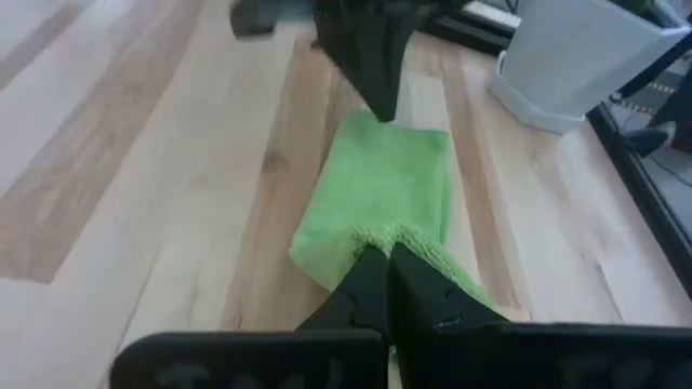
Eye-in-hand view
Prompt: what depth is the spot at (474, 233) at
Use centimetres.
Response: The spot at (474, 233) sits 28.9 centimetres from the camera.

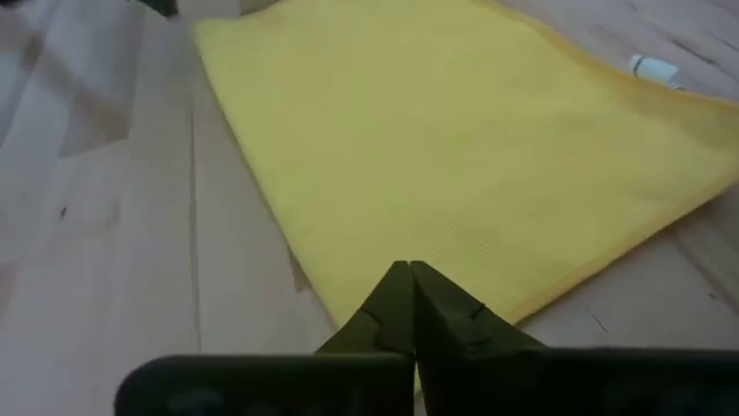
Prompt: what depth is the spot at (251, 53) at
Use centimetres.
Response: The spot at (251, 53) sits 27.6 centimetres from the camera.

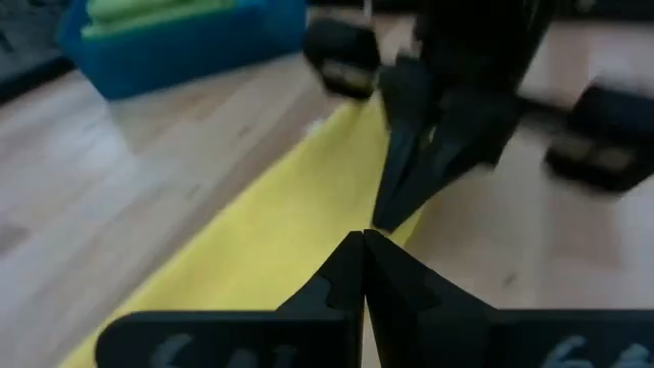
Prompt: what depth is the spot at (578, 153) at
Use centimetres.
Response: The spot at (578, 153) sits 16.6 centimetres from the camera.

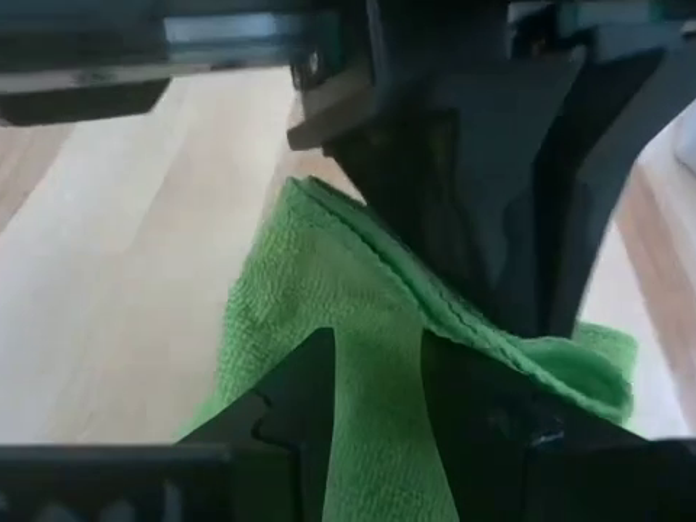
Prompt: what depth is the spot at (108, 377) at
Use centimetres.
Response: The spot at (108, 377) sits 14.2 centimetres from the camera.

